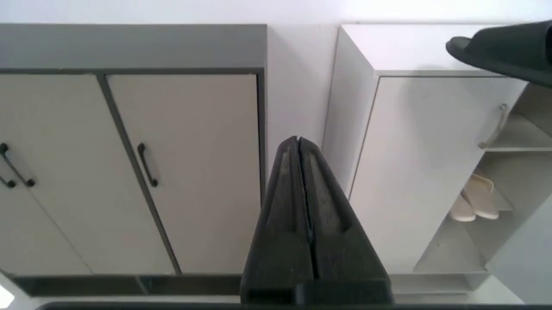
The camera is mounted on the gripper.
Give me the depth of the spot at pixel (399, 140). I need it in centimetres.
51 cm
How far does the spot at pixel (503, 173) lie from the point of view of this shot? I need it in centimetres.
80 cm
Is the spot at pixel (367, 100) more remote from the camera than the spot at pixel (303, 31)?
nope
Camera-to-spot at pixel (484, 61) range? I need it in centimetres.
30 cm
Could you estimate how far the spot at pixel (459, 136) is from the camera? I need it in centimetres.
51 cm
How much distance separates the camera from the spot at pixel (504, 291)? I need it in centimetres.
96 cm
